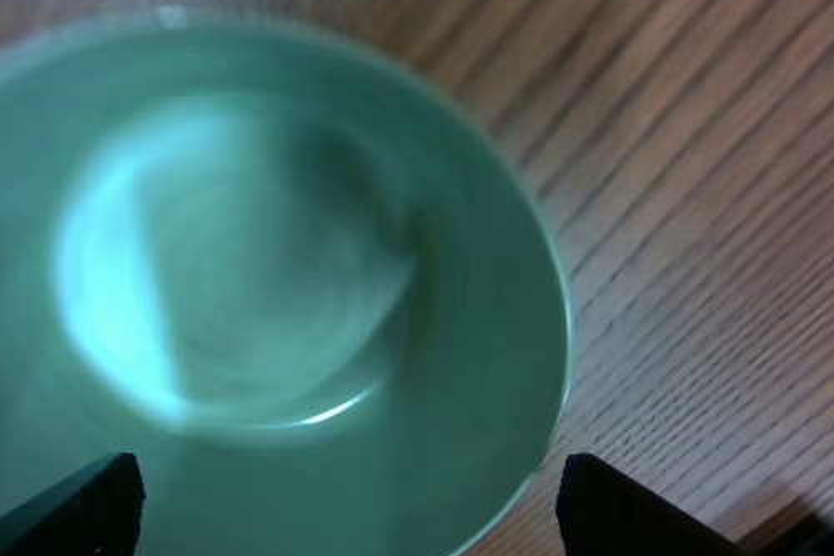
Query: Is the robot's tool lined up with the teal bowl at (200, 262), allowing 0.03 m of error?
Result: no
Query: Tool tip moves 0.083 m along its heading. Still short of the teal bowl afterwards?
Result: no
